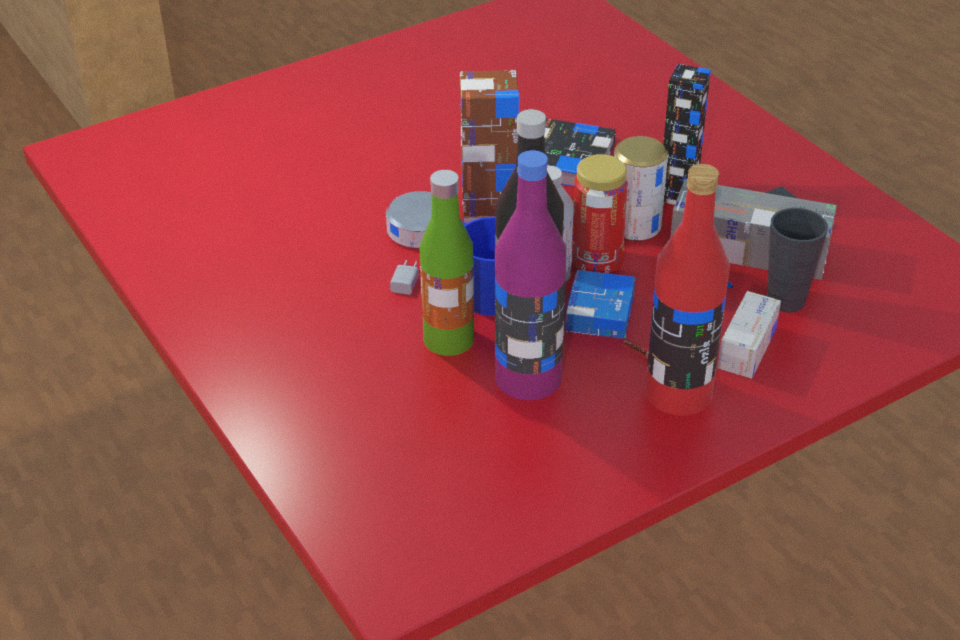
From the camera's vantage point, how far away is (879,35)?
3758 mm

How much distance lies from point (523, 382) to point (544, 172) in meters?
0.266

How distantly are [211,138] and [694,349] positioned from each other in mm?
836

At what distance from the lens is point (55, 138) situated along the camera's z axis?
203.7 cm

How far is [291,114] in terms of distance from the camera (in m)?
2.080

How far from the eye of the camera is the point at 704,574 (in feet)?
7.875

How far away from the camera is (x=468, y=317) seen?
1658mm

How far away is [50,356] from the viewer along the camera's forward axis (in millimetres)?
2827

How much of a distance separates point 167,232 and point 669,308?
708mm

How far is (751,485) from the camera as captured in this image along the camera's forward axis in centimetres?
255.2

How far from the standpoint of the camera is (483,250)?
1775 mm

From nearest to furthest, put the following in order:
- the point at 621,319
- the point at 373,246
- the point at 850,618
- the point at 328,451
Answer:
1. the point at 328,451
2. the point at 621,319
3. the point at 373,246
4. the point at 850,618

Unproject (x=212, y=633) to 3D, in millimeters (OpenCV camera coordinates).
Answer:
(-430, 504, 2316)

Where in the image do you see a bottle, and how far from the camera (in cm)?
(530, 290), 151.9 cm

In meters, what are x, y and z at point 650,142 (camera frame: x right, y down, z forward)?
(0.213, -0.222, 1.799)

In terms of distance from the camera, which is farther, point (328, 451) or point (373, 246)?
point (373, 246)

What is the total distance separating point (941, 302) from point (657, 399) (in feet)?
1.332

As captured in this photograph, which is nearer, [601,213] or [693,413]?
[693,413]
